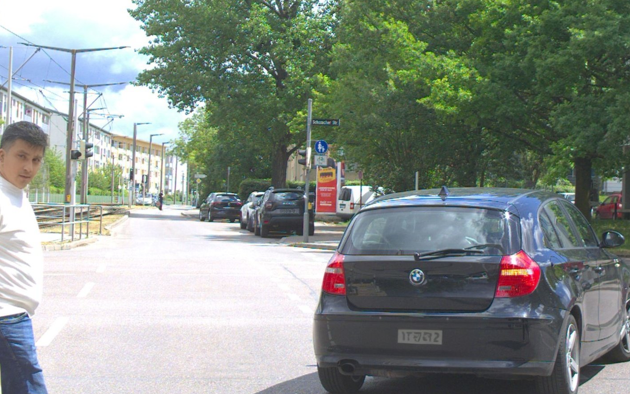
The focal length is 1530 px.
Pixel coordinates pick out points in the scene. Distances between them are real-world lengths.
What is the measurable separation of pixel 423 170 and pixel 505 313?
130 ft

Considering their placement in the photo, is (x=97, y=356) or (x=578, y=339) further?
(x=97, y=356)

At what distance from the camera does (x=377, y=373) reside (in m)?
9.65

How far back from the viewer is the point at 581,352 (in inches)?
386

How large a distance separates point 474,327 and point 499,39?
116 ft

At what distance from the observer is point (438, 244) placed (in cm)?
1006

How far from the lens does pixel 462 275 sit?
9429 millimetres

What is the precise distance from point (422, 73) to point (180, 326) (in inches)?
1157

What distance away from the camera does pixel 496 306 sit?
30.0 feet

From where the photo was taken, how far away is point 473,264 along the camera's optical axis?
9449 millimetres

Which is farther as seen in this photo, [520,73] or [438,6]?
[438,6]

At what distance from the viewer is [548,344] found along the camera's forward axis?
9389mm

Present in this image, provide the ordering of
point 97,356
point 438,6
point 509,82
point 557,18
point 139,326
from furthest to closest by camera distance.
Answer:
point 438,6 > point 509,82 > point 557,18 > point 139,326 > point 97,356

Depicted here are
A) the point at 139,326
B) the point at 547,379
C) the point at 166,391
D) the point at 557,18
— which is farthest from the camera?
the point at 557,18

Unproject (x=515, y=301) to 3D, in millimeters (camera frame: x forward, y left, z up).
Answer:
(9534, -1245, -646)

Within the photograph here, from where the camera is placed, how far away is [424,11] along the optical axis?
50592mm

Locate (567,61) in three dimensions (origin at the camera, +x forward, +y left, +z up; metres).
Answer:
(37.44, -6.16, 3.28)

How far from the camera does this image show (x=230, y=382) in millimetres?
11217

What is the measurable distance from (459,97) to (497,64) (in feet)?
7.33

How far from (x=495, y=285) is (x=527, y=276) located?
0.27 metres

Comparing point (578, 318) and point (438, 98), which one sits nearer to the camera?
point (578, 318)

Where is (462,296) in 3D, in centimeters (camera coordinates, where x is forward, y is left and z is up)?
(945, -91, -61)

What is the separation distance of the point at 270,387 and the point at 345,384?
1054 mm
